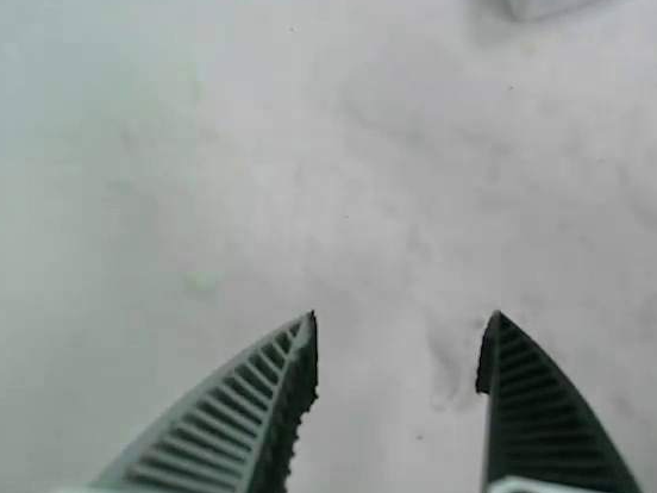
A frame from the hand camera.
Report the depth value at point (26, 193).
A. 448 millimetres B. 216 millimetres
B
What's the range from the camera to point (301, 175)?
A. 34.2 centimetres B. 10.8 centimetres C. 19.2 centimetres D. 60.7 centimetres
C
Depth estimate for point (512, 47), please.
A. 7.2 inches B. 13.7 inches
A
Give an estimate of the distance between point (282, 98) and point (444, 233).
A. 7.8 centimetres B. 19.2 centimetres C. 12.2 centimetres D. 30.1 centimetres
A
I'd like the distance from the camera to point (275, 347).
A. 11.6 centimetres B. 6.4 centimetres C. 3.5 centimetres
A
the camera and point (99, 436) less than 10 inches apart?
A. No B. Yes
B
